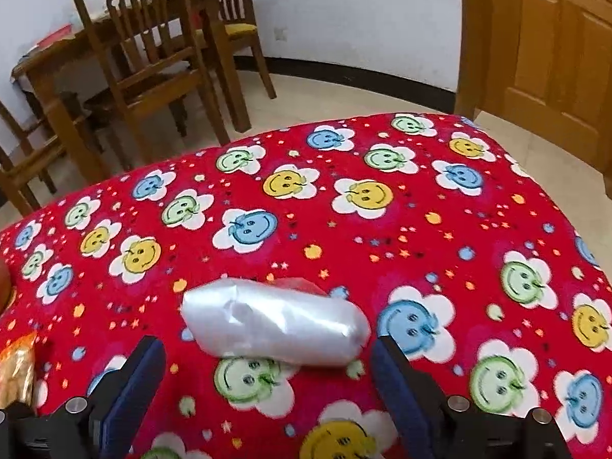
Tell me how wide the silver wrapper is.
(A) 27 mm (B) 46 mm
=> A
